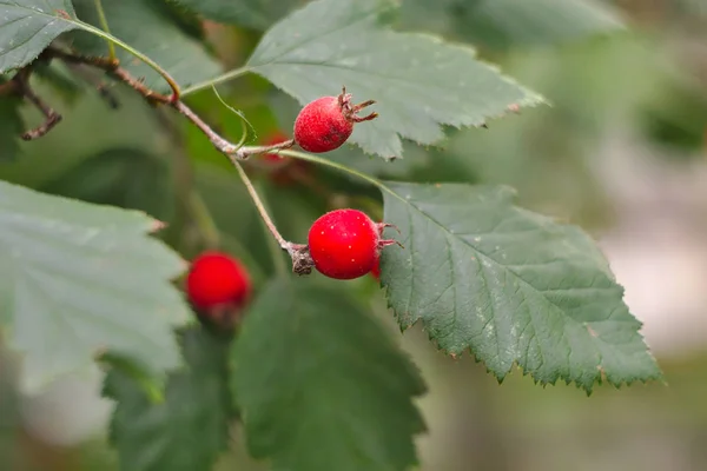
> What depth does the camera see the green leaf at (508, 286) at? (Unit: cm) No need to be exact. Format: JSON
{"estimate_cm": 21}
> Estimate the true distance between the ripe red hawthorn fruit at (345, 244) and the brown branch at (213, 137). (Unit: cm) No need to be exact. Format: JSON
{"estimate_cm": 3}
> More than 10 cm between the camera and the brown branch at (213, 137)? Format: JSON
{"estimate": true}
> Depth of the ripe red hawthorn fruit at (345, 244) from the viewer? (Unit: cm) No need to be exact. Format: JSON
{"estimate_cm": 20}
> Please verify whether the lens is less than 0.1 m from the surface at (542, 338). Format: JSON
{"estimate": false}
